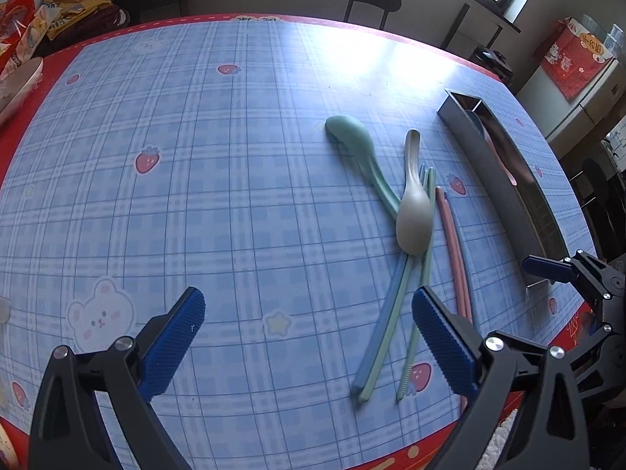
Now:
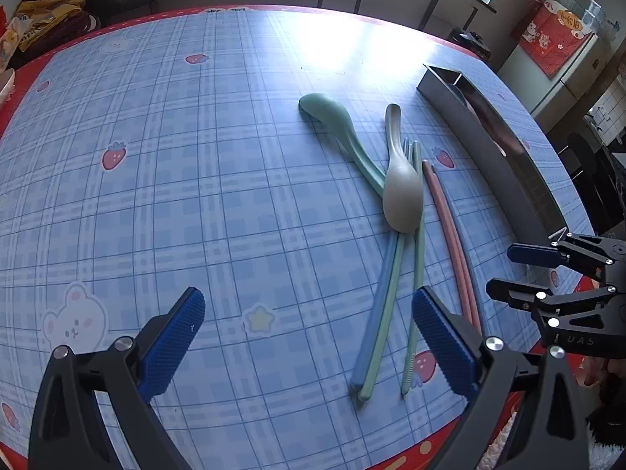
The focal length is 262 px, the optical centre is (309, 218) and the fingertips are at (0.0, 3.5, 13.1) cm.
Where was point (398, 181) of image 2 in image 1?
[411, 206]
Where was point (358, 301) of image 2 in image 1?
[366, 313]
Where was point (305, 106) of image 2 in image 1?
[331, 127]
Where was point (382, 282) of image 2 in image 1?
[389, 298]
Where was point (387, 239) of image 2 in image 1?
[396, 260]
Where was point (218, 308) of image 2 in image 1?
[241, 310]
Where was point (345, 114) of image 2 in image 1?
[368, 138]
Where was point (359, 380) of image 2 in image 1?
[360, 384]
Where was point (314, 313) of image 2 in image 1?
[326, 321]
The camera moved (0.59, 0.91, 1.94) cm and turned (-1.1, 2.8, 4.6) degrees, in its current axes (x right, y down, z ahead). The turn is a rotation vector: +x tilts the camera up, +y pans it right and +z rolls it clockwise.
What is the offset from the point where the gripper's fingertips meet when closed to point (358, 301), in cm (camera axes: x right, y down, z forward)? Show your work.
In image 1: (366, 313)
Lens distortion: small
Without the rotation = (366, 313) rotated by (1.1, -2.8, -4.6) degrees = (359, 302)
Shift in x = 359 - 358 = 1 px, too small to triangulate
Estimated depth: about 16.5 cm
Right of the camera: about 3.2 cm
Down from the camera: about 5.5 cm
Offset = (right, down, depth) - fingertips = (3.2, 5.5, 16.5) - (0.0, 3.5, 13.1) = (3.2, 2.0, 3.4) cm
Would closing now pinch that exact spot? no
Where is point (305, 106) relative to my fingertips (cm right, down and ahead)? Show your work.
In image 1: (331, 127)
Lens distortion: too large to triangulate
Estimated depth: about 22.5 cm
Right of the camera: about -0.5 cm
Down from the camera: about -10.3 cm
Offset = (right, down, depth) - fingertips = (-0.5, -10.3, 22.5) - (0.0, 3.5, 13.1) = (-0.5, -13.8, 9.4) cm
Would closing now pinch that exact spot? no
